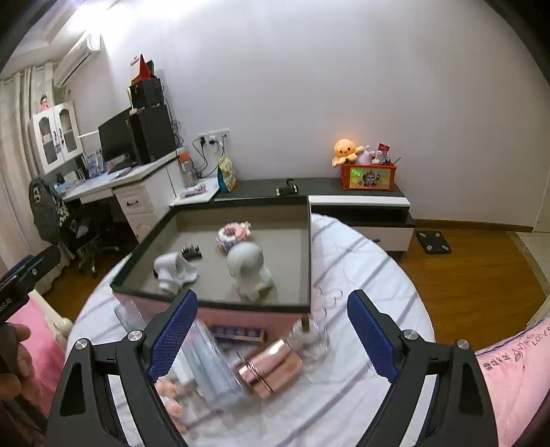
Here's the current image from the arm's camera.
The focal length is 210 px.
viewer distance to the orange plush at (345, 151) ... 110cm
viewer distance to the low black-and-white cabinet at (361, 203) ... 105cm
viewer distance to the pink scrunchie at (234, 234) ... 35cm
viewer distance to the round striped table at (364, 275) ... 28cm
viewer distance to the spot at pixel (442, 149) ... 105cm
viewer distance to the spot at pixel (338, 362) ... 18cm
